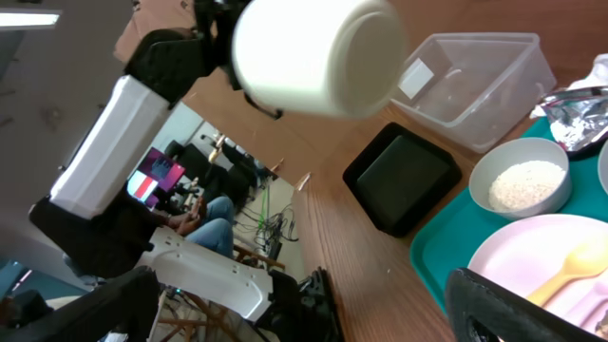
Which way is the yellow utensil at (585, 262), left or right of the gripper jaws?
Should be right.

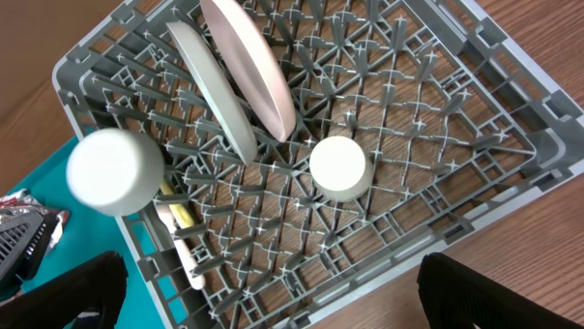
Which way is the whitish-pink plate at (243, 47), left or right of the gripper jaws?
Should be left.

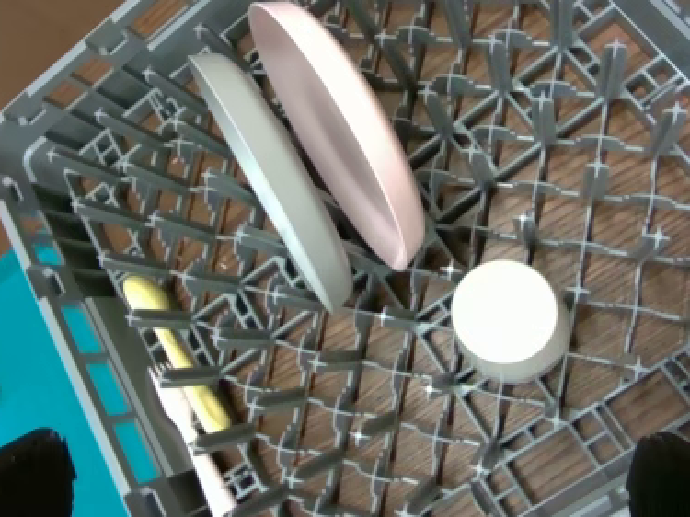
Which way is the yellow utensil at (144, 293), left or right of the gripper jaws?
Should be left.

